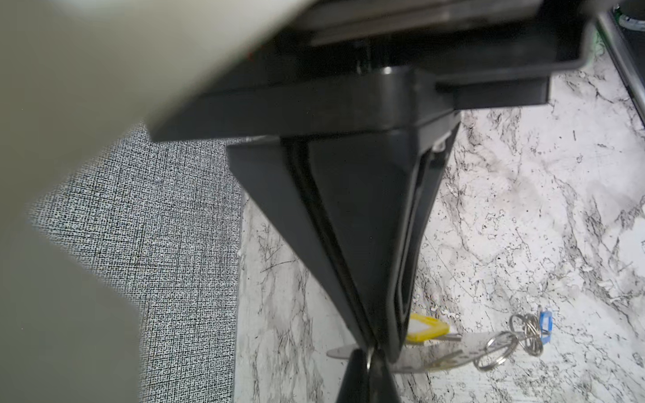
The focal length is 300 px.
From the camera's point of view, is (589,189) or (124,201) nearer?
(589,189)

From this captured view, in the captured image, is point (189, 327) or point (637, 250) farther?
point (189, 327)

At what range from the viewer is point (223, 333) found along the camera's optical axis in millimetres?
682

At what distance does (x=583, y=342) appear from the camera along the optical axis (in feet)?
0.857

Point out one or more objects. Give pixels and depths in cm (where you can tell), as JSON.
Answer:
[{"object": "yellow key", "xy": [428, 328]}, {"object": "blue key", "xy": [544, 327], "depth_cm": 28.4}, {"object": "table", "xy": [574, 241], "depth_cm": 27.9}, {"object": "flat grey keyring", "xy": [431, 360]}]

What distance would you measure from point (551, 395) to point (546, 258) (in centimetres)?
12.6

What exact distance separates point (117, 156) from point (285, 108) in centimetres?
70.2

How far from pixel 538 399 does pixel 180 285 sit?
0.624m

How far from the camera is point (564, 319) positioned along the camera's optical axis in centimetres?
27.5

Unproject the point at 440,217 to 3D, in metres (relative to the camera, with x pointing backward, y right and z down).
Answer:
(-0.391, 0.163, 0.021)

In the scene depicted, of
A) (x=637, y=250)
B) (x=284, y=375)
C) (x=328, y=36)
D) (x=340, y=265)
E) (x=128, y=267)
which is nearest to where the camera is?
(x=328, y=36)

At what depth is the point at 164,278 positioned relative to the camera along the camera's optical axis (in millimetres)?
642

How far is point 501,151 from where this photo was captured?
34.9cm

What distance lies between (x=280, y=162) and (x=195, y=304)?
2.223 ft

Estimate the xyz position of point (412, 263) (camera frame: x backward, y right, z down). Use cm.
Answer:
(-9.8, 3.1, 2.0)

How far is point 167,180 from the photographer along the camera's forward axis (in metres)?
0.694

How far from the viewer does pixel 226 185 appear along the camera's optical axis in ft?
2.571

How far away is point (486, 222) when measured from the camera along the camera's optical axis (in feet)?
1.136
